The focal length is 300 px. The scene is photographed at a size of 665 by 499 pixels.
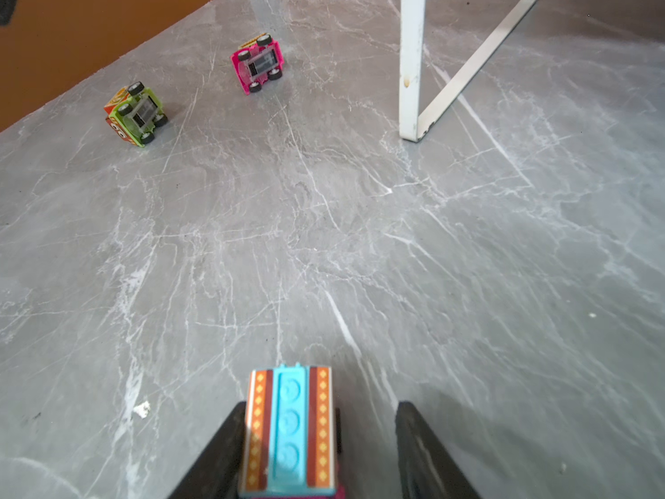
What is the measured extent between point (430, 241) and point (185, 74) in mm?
315

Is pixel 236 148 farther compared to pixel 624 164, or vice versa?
pixel 236 148

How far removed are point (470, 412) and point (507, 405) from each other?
0.012 meters

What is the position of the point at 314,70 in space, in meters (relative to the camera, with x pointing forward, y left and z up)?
(0.264, 0.016, 0.149)

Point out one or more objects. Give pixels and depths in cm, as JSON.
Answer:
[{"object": "blue roof", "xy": [291, 427], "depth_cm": 8.0}, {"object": "pink car", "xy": [259, 64], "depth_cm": 25.5}, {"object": "green car", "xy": [136, 115], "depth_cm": 23.8}]

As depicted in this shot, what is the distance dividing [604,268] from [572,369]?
45mm

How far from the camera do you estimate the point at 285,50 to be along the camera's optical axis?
30.0 cm

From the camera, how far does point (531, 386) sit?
107mm

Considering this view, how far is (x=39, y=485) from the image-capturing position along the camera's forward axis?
0.381 feet

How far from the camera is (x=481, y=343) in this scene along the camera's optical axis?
0.117m

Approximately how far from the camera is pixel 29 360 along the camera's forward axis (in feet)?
0.489

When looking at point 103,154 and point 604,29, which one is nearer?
point 604,29

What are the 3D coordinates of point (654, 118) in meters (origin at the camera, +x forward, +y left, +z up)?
(0.164, -0.171, 0.065)

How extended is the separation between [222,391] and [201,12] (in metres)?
0.512

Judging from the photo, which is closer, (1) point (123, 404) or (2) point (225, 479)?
(2) point (225, 479)

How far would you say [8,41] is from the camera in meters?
0.320

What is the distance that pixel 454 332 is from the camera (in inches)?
4.77

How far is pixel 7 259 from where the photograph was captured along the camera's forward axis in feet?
0.649
